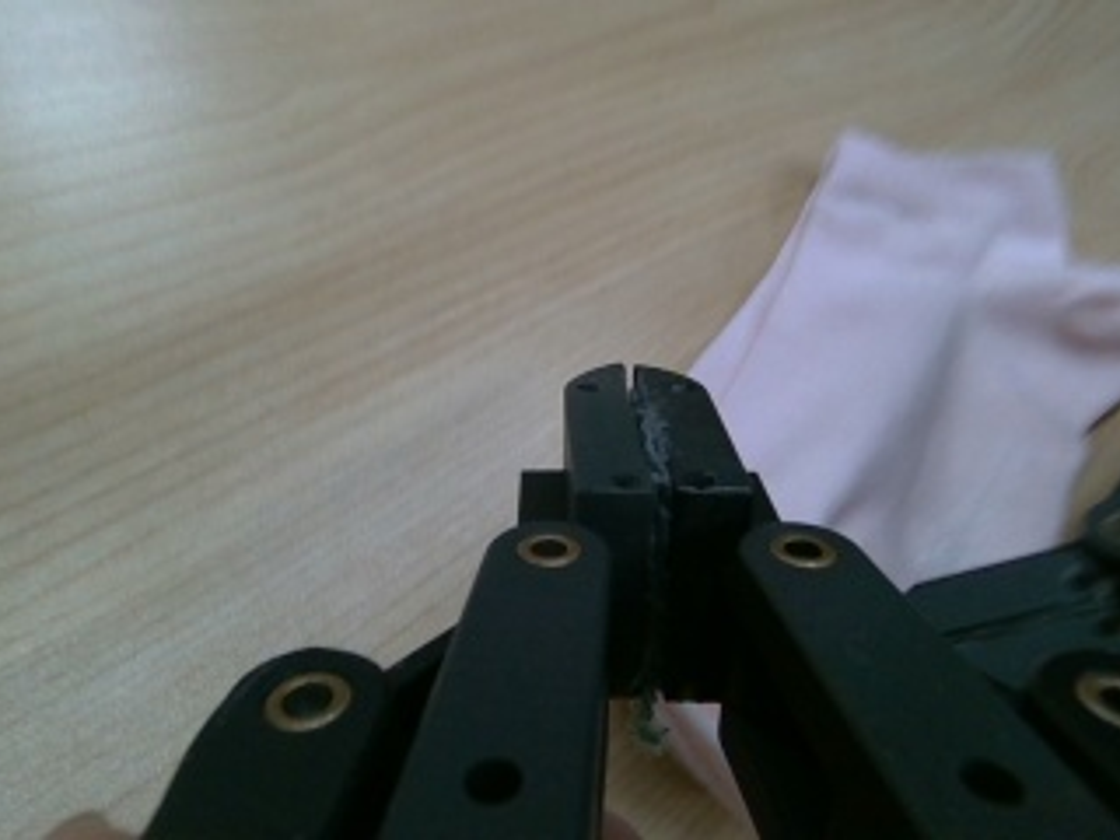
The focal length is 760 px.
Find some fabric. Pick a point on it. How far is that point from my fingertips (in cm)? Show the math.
Where the fingertips would meet: at (618, 470), depth ≈ 11.4 cm
Fabric: at (932, 348), depth ≈ 17.1 cm
Forward = object depth − fingertip depth = 17.1 − 11.4 = 5.7 cm
Right of the fingertips ≈ 7.6 cm
Down from the fingertips ≈ -2.4 cm
Straight-line distance = √(forward² + right² + down²) = √(5.7² + 7.6² + (-2.4)²) = 9.8 cm
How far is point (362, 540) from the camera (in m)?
0.117
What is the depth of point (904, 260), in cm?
18.8
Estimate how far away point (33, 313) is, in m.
0.122
